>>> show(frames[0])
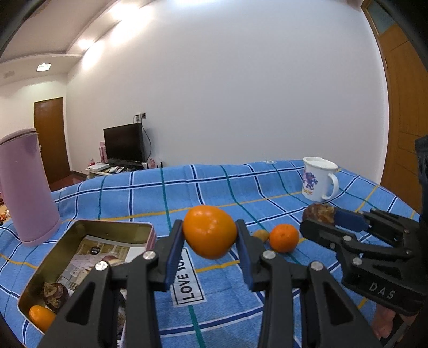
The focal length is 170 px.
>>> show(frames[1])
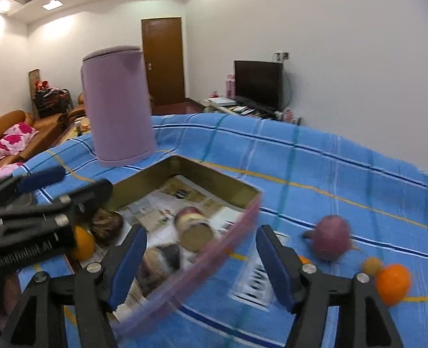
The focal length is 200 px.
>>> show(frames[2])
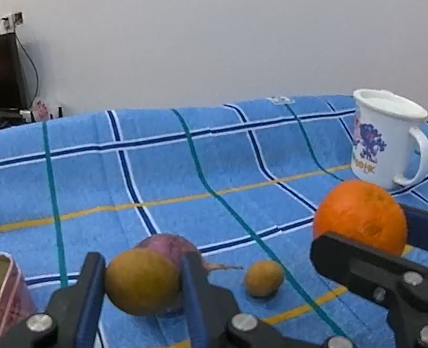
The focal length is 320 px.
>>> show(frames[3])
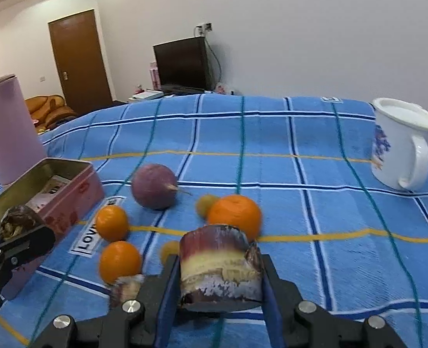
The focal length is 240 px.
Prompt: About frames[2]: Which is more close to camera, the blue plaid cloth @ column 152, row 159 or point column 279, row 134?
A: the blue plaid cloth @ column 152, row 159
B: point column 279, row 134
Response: A

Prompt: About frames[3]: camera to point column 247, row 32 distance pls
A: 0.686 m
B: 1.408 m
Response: B

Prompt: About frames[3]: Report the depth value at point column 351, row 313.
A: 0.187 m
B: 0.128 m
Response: B

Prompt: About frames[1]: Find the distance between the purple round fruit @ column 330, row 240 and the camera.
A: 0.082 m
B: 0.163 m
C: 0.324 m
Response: B

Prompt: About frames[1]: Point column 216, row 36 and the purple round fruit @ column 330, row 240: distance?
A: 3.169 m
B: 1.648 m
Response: A

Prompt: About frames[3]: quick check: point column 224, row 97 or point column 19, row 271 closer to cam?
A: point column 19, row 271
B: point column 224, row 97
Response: A

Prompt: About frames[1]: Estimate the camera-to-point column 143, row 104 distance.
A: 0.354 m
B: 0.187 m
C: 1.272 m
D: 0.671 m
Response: A

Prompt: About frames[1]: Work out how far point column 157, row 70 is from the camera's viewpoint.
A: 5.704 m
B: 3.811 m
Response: B

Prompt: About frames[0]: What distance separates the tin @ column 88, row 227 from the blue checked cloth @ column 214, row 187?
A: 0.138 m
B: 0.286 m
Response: B

